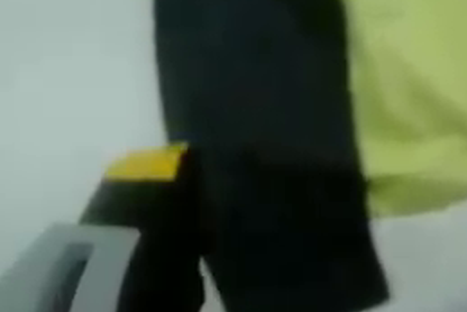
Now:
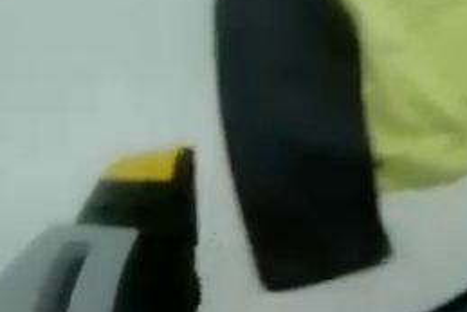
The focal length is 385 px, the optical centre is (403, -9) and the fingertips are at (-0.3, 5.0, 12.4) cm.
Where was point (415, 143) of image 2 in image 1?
[416, 151]
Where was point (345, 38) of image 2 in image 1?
[327, 6]
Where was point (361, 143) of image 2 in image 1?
[348, 155]
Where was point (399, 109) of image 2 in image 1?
[395, 103]
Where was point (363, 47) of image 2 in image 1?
[350, 16]
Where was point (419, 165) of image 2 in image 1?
[420, 180]
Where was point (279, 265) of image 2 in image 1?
[254, 308]
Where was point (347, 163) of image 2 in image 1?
[331, 179]
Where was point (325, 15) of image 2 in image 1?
out of view
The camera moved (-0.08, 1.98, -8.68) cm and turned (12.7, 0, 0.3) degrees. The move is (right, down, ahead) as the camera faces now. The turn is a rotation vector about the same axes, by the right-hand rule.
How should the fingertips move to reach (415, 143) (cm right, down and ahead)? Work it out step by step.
In image 1: (416, 151)
Lens distortion: noticeable, but triangulation still works here
With the camera's turn undone = (416, 151) rotated by (-12.7, 0, -0.3) degrees = (419, 263)
Parallax in y = 263 - 143 = 120 px
Pixels from centre = 263 - (-9) = 272 px
Depth = (focal length · move down - pixels from centre · move ahead) / parallax = (385 · 1.98 - 272 · (-8.68)) / 120 = (762.3 - (-2360.96)) / 120 = 3123.26 / 120 = 26.0 cm
Right of the camera ≈ 0.9 cm
Down from the camera ≈ 10.8 cm
Offset = (right, down, depth) - fingertips = (0.9, 10.8, 26.0) - (-0.3, 5.0, 12.4) = (1.2, 5.8, 13.6) cm
Between the fingers? no
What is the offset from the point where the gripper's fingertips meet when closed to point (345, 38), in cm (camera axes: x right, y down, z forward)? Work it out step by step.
In image 1: (327, 6)
Lens distortion: small
With the camera's turn undone = (327, 6) rotated by (-12.7, 0, -0.3) degrees = (325, 94)
Parallax in y = 94 - 38 = 56 px
Pixels from centre = 94 - (-9) = 103 px
Depth = (focal length · move down - pixels from centre · move ahead) / parallax = (385 · 1.98 - 103 · (-8.68)) / 56 = (762.3 - (-894.04)) / 56 = 1656.34 / 56 = 29.6 cm
Right of the camera = (x - centre x) · depth / focal length = (345 - 403) · 29.6 / 385 = -4.5 cm
Down from the camera = (y - centre y) · depth / focal length = (38 - (-9)) · 29.6 / 385 = 3.6 cm
Offset = (right, down, depth) - fingertips = (-4.5, 3.6, 29.6) - (-0.3, 5.0, 12.4) = (-4.2, -1.4, 17.2) cm
Between the fingers? no
